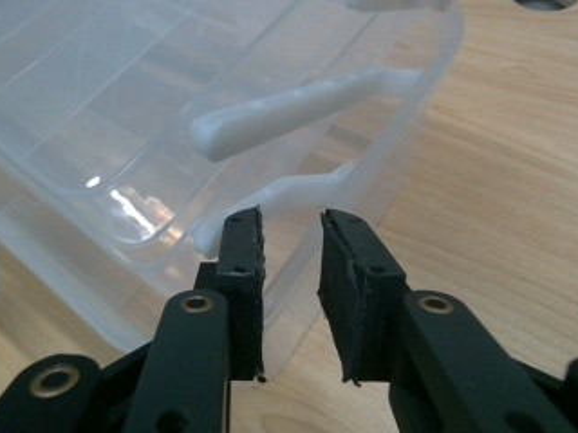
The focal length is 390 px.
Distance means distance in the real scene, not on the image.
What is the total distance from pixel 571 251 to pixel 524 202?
34mm

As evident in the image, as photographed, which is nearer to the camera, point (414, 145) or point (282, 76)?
point (414, 145)

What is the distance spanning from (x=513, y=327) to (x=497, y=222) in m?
0.059

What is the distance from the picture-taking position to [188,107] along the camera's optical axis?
28.4cm

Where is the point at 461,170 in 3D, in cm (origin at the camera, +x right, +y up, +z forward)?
(10.4, 2.8, 24.7)

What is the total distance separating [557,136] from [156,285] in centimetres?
25.9

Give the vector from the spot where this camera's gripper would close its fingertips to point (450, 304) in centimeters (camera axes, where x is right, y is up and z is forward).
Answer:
(2.9, -0.9, -4.0)

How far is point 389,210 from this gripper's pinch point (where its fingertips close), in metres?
0.137

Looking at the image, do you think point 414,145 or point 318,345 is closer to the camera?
point 318,345

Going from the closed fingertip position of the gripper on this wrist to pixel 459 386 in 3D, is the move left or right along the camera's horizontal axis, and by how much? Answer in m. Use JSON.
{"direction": "right", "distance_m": 0.023}

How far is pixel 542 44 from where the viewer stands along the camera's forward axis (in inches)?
11.85

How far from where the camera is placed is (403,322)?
7.1 centimetres

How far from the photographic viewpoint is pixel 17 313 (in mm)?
216

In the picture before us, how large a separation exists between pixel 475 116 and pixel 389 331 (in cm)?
23.6

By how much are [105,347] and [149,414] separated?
183 millimetres

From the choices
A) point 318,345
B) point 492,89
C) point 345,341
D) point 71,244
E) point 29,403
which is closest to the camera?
point 29,403

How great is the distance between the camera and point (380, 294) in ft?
0.246

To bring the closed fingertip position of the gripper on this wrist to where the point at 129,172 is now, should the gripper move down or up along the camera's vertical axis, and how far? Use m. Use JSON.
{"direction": "up", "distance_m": 0.036}

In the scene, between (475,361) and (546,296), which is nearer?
(475,361)

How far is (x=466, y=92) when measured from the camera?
28.1 cm

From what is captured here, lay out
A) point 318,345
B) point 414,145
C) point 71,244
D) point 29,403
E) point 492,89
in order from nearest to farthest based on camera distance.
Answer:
point 29,403 → point 318,345 → point 71,244 → point 414,145 → point 492,89

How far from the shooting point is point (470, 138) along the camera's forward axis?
26.0cm

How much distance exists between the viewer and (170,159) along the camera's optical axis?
262mm

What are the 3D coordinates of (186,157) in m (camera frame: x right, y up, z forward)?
(-0.069, 0.040, 0.261)

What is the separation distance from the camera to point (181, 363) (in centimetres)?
5.5

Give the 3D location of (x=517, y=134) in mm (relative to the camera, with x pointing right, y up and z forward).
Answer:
(144, 52, 259)

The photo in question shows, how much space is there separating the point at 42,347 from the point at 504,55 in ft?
1.186
